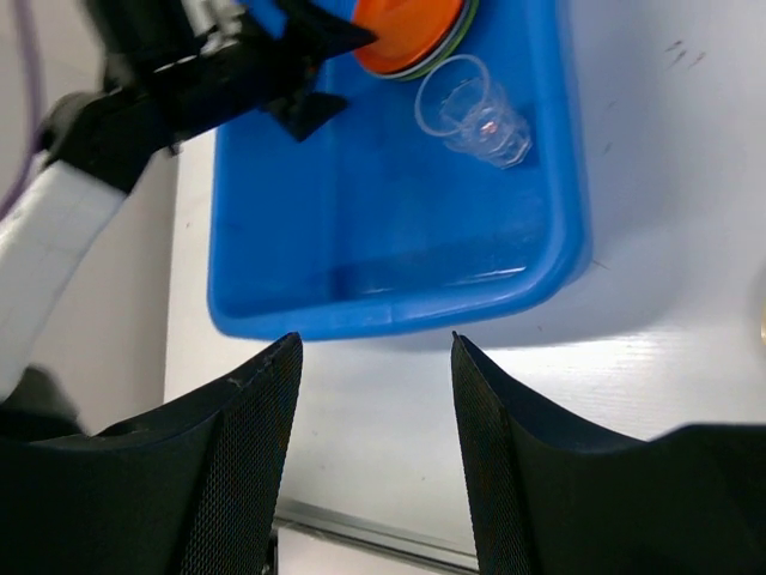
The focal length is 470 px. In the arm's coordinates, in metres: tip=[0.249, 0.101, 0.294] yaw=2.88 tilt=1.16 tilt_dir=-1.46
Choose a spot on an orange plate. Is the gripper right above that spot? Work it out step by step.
Orange plate: pixel (411, 26)
Going straight down, the gripper lands at: (621, 353)
Error right in the picture ≈ -0.169 m
Error up in the picture ≈ 0.336 m
Picture right, in the arm's axes = (cos(yaw), sin(yaw)) = (cos(2.88), sin(2.88)) = (-0.966, 0.259)
Picture up, in the arm's axes = (-sin(yaw), cos(yaw)) = (-0.259, -0.966)
Move = error right · picture right + error up · picture up = -0.169 · (-0.966, 0.259) + 0.336 · (-0.259, -0.966) = (0.076, -0.368) m
Target = tip + move = (0.249, 0.101) + (0.076, -0.368) = (0.325, -0.267) m
Distance to move = √(0.076² + (-0.368)²) = 0.376 m
Lined up (within 0.02 m)? 0.376 ≥ 0.02, so no
